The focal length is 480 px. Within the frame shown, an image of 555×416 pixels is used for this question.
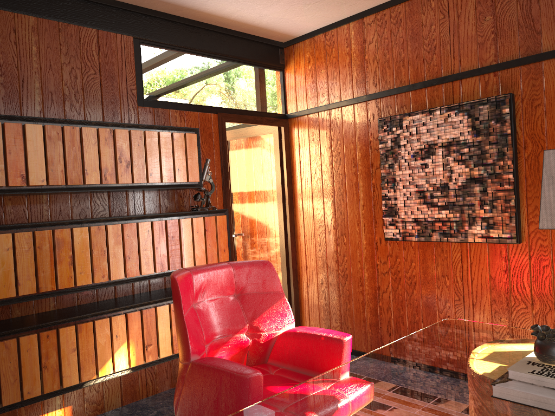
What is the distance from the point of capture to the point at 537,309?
2.77 meters

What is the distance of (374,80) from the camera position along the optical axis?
11.4 ft

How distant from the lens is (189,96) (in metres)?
3.48

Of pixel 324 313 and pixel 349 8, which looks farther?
pixel 324 313

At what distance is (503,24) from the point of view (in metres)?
2.81

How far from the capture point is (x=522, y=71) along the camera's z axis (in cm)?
275

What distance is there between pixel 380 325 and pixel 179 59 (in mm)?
2421

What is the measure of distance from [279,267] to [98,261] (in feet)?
6.17

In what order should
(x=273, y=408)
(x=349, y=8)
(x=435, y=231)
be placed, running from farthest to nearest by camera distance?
(x=349, y=8), (x=435, y=231), (x=273, y=408)

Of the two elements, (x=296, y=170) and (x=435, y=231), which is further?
(x=296, y=170)

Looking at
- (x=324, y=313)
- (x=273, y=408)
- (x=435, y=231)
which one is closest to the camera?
(x=273, y=408)

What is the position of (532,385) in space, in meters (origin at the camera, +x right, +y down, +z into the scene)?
(0.73, 0.51, 1.38)

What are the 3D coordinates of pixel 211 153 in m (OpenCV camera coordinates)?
(-0.49, -0.40, 3.57)

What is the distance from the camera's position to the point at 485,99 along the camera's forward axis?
2.84 m

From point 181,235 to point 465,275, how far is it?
71.5 inches

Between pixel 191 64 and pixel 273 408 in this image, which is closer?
pixel 273 408

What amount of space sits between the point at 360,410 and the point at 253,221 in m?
3.06

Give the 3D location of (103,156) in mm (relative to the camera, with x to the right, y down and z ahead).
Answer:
(-967, -288, 2675)

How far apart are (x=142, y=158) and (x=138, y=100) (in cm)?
56

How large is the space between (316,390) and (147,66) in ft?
8.25

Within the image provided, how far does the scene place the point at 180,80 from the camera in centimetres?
343

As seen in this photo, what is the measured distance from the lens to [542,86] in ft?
8.80

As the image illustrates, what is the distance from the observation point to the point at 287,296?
4.17 metres
